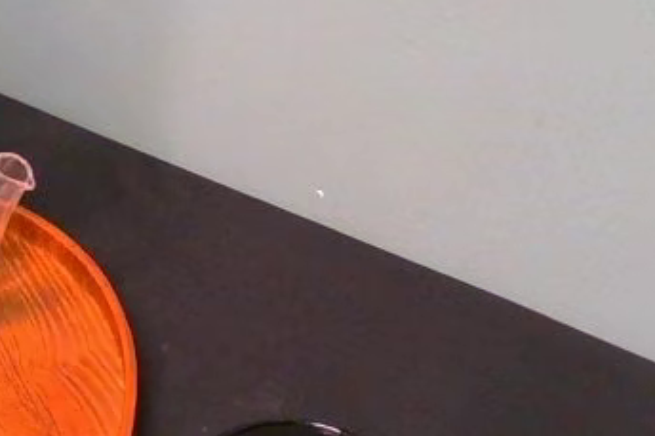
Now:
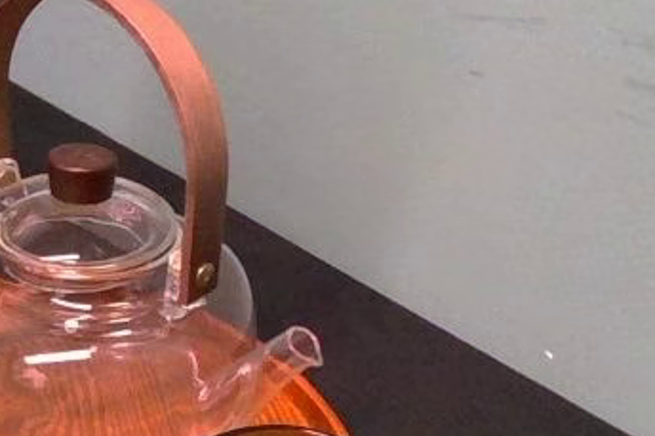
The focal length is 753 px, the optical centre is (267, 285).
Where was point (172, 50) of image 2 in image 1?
out of view
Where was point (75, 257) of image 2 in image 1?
out of view
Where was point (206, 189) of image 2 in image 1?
out of view
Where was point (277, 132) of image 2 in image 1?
[37, 7]
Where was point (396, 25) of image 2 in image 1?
out of view
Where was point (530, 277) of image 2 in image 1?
[290, 117]
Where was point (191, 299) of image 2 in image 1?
out of view
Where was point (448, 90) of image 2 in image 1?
out of view
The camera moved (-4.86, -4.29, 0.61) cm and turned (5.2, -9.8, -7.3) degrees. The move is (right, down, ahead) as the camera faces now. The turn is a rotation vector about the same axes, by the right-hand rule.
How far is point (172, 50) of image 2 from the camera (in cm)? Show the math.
Same point in image 1: out of view, so can't triangulate
Estimated depth ≈ 23.7 cm
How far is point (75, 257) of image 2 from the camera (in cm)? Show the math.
Same point in image 1: out of view, so can't triangulate
Estimated depth ≈ 27.4 cm
